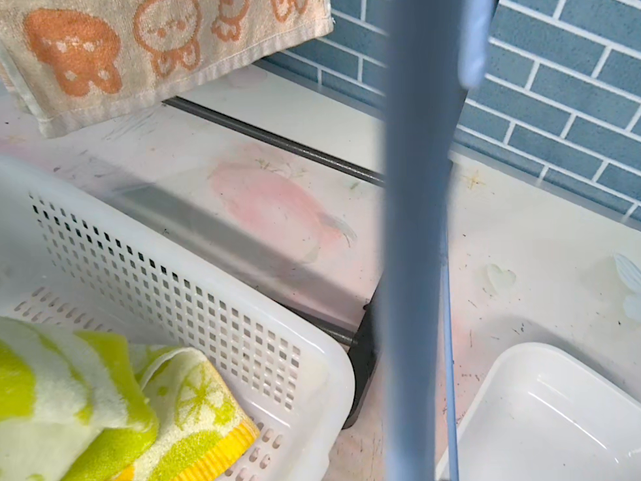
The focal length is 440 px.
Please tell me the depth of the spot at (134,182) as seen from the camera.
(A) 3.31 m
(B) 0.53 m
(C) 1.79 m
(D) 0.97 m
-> B
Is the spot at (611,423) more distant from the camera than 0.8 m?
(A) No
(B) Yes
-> A
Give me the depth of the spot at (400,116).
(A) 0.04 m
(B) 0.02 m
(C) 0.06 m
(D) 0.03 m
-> C
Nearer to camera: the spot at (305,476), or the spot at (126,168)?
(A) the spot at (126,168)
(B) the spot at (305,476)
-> B
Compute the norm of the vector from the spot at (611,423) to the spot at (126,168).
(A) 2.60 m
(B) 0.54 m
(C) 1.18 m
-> B
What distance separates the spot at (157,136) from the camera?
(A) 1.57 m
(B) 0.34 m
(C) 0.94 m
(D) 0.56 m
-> D
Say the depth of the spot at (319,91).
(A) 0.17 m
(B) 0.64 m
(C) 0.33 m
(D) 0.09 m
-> B
